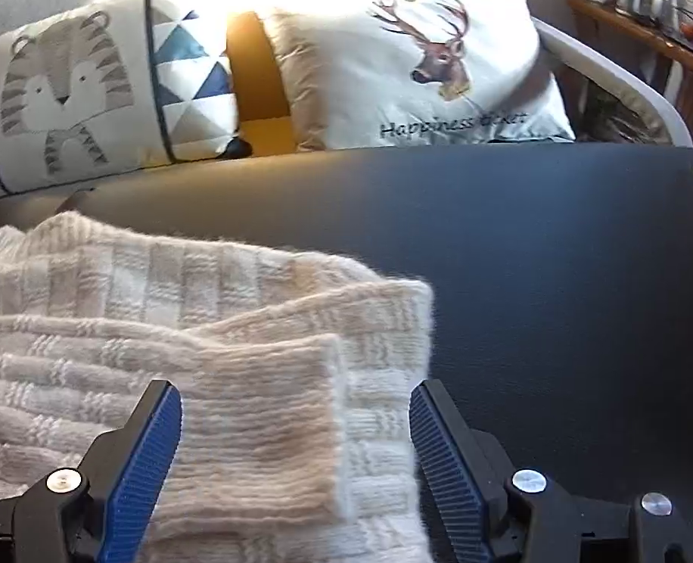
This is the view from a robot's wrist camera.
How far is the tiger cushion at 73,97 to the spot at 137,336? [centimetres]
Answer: 63.1cm
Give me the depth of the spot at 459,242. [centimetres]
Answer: 29.2cm
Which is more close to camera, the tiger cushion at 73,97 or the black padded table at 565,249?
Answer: the black padded table
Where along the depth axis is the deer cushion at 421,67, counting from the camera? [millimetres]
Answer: 667mm
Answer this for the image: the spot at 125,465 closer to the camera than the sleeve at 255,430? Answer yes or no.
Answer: yes
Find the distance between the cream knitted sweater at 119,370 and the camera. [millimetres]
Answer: 172mm
